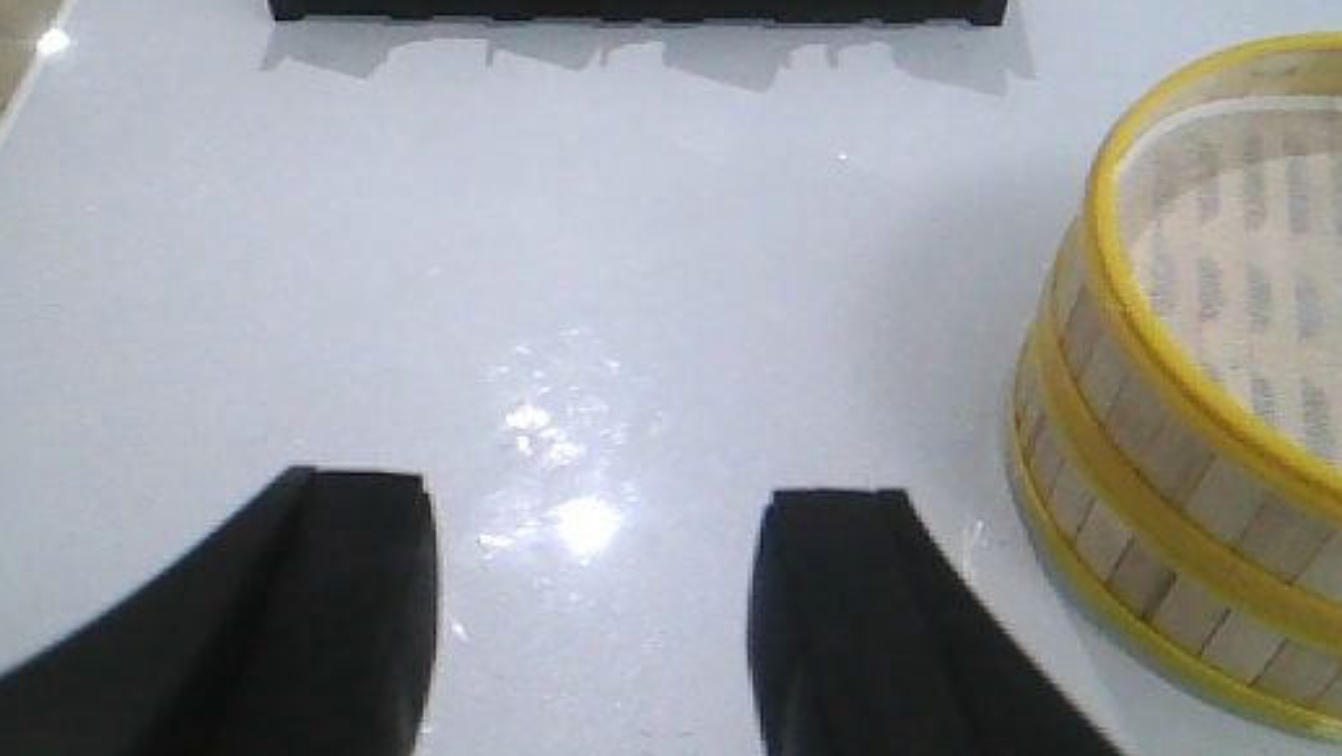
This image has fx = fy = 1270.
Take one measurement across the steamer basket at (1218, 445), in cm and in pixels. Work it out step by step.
Actual size ≈ 22.2 cm
Edge pixels: (1221, 55), (1221, 700)
Size in pixels = 700 − 55 = 645 px
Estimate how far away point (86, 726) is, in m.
0.073
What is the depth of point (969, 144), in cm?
62.8
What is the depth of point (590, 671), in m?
0.458
